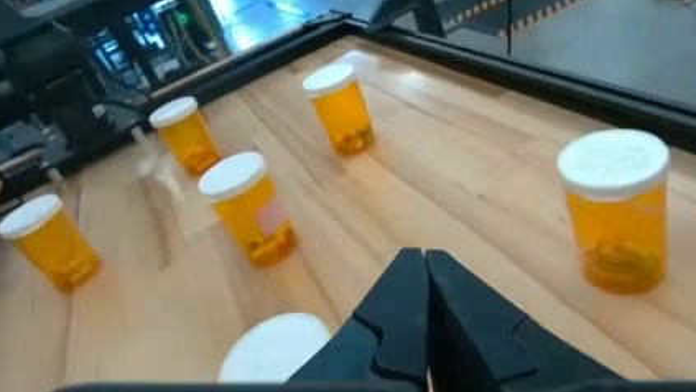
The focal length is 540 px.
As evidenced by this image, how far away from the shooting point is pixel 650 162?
209 mm

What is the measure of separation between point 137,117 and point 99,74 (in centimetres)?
7.6

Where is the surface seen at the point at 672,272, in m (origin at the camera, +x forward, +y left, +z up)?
(0.244, -0.154, -0.036)

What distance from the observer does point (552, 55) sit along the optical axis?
241.5cm

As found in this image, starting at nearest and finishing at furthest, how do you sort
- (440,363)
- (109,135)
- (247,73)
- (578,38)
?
(440,363), (109,135), (247,73), (578,38)

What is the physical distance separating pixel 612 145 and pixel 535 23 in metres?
2.873

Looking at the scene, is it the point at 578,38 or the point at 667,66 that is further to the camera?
the point at 578,38

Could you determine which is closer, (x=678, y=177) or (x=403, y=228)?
(x=678, y=177)

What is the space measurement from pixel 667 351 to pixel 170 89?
67.8 centimetres

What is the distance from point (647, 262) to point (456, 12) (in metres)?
3.340

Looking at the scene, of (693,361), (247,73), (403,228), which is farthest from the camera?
(247,73)

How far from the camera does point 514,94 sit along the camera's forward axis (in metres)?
0.436

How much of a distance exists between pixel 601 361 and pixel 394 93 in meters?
0.354

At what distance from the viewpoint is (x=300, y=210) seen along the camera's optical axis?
1.346 ft

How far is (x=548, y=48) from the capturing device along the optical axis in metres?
2.497

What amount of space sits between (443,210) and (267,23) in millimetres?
3698

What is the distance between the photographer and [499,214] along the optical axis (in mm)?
321

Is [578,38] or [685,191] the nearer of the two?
[685,191]

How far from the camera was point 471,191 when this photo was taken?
0.350m

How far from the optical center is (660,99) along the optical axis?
1.082 ft

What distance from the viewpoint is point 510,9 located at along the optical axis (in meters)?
2.869

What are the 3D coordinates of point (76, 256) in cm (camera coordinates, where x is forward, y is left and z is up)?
(43.0, 21.1, -4.7)

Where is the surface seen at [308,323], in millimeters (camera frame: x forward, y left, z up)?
(208, 15, -49)
